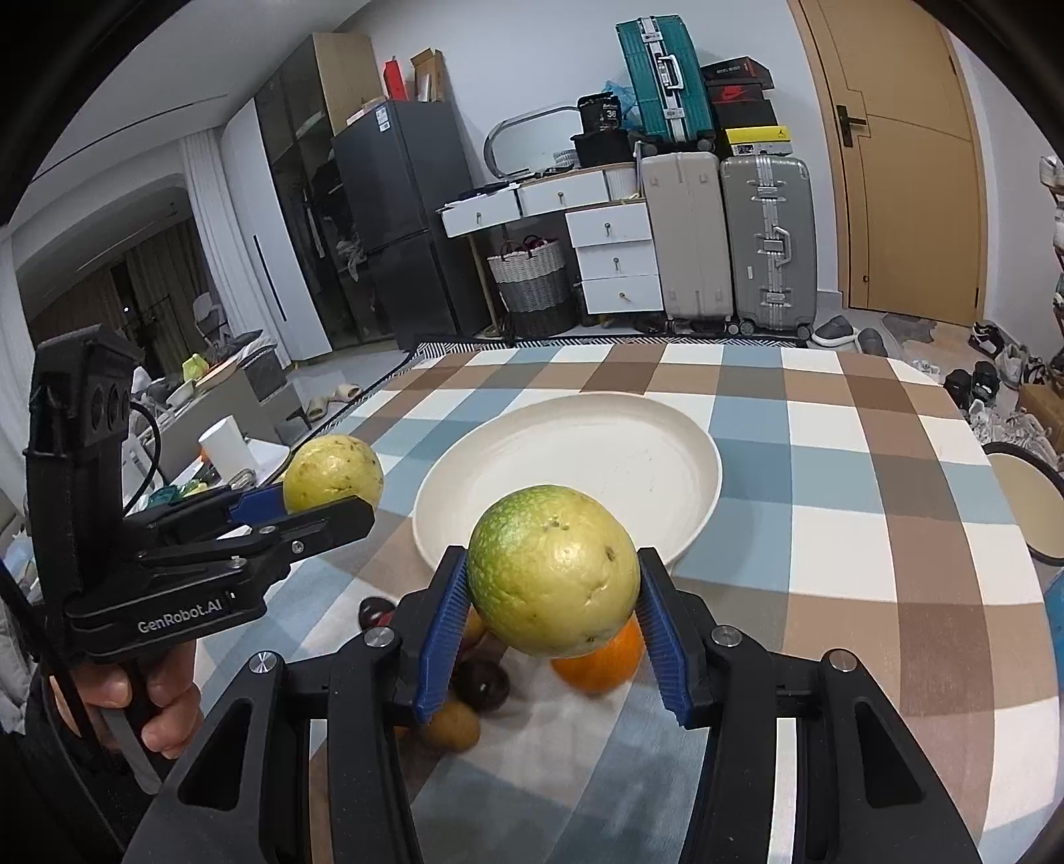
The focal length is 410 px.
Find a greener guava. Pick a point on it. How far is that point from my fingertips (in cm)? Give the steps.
Where the fingertips would meet: pixel (555, 571), depth ~ 12.9 cm
Greener guava: pixel (552, 572), depth ~ 8.9 cm
Forward = object depth - fingertip depth = 8.9 - 12.9 = -4.0 cm
Right of the fingertips ~ -0.1 cm
Down from the fingertips ~ -1.1 cm
Total distance = sqrt(forward**2 + right**2 + down**2) = sqrt((-4.0)**2 + (-0.1)**2 + (-1.1)**2) = 4.1 cm
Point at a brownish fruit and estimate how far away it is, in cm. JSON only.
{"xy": [453, 728], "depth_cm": 13.8}
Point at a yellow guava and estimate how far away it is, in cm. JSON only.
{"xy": [333, 472], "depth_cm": 15.9}
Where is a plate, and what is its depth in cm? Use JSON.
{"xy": [619, 452], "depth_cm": 29.0}
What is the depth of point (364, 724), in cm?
5.5
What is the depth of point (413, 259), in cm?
176.7
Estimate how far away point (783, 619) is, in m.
0.162
